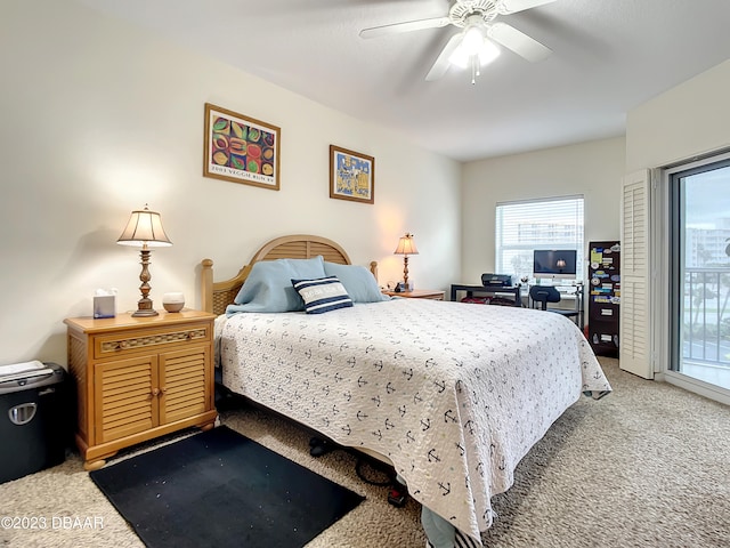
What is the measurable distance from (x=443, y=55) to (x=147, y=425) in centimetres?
275

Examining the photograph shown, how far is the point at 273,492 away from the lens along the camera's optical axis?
1.70 meters

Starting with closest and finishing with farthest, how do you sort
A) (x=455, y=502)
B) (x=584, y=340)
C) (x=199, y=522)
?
(x=455, y=502) → (x=199, y=522) → (x=584, y=340)

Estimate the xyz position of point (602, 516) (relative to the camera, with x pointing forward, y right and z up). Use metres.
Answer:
(1.54, 1.00, -1.02)

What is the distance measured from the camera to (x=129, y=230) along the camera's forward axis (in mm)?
2182

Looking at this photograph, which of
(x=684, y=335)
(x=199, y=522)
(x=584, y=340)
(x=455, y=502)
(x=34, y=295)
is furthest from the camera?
(x=684, y=335)

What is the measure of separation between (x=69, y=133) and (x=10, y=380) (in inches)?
55.6

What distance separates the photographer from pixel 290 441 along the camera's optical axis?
2.19 meters

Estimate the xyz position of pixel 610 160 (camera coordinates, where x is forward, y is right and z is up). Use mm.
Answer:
(4477, 2992, 1382)

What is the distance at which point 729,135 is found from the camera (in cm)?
272

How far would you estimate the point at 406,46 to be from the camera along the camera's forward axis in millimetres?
2521

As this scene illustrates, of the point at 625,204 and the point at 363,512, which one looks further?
the point at 625,204

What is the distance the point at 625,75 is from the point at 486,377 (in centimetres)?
297

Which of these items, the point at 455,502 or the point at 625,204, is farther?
the point at 625,204

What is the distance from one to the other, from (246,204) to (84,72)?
127cm

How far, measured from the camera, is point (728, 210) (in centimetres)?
297

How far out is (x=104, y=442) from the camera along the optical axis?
1.91 m

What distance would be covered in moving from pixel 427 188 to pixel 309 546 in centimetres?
437

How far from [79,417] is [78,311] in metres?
0.63

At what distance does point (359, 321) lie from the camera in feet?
7.29

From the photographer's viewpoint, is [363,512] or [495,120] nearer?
[363,512]

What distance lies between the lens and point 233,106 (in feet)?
9.59

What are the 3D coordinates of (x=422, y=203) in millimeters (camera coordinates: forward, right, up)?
(4941, 774, 943)
